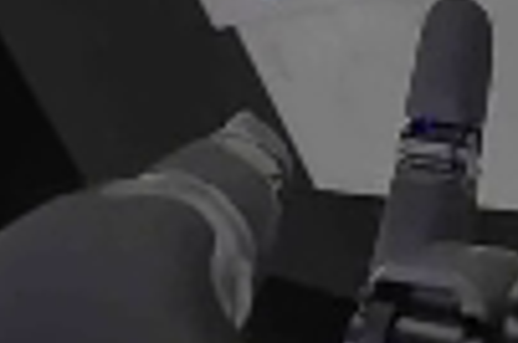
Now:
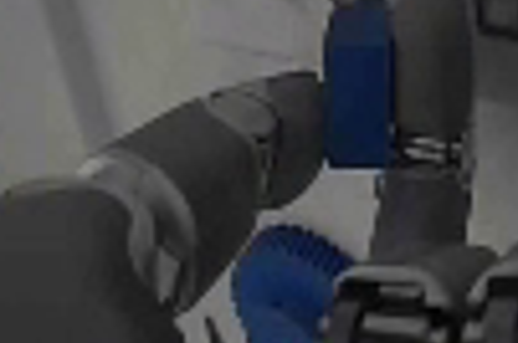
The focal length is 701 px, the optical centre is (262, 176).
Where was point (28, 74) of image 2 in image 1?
out of view
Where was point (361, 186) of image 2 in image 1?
out of view
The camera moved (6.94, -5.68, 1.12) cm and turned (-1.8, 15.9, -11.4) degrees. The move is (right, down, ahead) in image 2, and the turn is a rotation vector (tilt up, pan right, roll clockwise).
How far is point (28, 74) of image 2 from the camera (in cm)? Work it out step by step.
In image 1: out of view, so can't triangulate
Estimated depth ≈ 26.0 cm
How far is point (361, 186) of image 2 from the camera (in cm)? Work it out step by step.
In image 1: out of view, so can't triangulate
Estimated depth ≈ 19.6 cm
